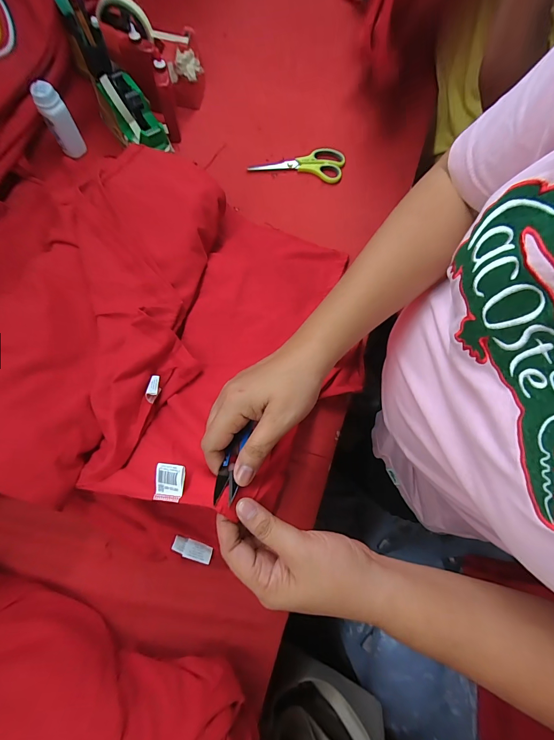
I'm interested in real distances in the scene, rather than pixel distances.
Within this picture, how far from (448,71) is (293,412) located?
0.831m

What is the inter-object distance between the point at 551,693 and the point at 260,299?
18.89 inches

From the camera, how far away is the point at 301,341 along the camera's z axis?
0.300m

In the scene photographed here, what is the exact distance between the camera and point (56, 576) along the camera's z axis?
0.404 meters

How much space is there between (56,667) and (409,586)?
38.8 centimetres

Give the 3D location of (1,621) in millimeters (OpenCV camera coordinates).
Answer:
(-311, 284, 361)

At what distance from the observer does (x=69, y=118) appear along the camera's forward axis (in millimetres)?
516

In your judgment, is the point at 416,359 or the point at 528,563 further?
the point at 416,359

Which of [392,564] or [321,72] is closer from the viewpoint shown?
[392,564]

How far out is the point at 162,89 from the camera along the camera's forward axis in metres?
0.519

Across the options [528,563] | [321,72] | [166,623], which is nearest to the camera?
[528,563]

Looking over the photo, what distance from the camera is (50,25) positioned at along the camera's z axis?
1.670 feet

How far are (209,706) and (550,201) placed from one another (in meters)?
0.522

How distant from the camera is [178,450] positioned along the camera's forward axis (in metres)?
0.351

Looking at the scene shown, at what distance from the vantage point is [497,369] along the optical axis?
21.9 cm

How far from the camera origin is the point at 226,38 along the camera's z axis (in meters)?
0.666

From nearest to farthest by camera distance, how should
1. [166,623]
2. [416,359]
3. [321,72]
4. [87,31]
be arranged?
[416,359], [166,623], [87,31], [321,72]

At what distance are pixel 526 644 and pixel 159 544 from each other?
1.201 ft

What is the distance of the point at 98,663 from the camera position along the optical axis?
359 millimetres

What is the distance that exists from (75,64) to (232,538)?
844 mm

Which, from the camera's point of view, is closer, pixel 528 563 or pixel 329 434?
pixel 528 563

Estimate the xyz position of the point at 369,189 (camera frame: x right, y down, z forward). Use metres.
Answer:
(0.185, -0.359, 0.636)

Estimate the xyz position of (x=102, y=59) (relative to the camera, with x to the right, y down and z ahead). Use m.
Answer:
(-0.280, -0.499, 0.514)
